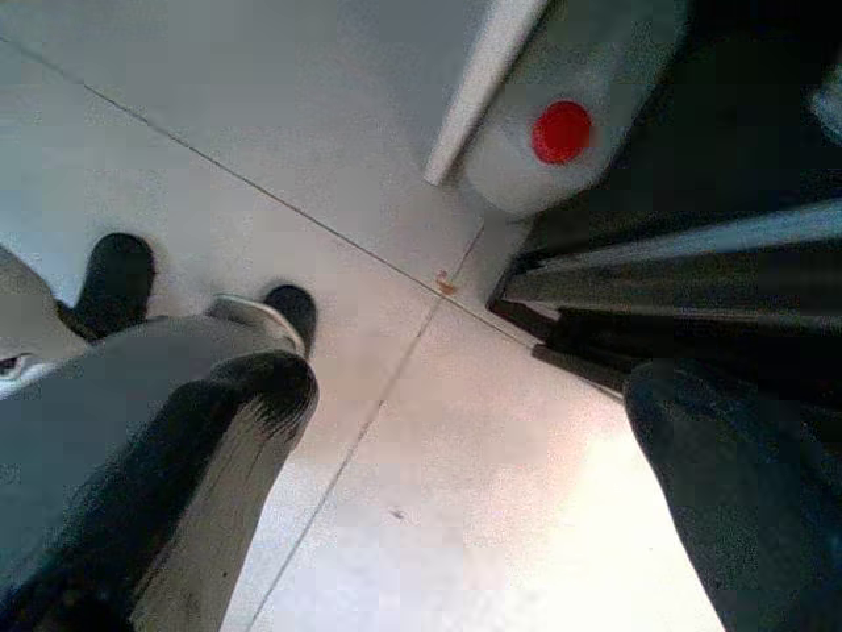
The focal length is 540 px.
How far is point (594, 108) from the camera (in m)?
0.418
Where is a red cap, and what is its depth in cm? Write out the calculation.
Position in the image: (562, 128)
Edge pixels: (561, 102), (561, 163)
Size in pixels = 163 - 102 = 61 px
True size ≈ 4.6 cm
Depth = focal length · true size / size in pixels = 540 · 4.6 / 61 = 40.7 cm
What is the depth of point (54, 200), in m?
0.592
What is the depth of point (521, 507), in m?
0.670
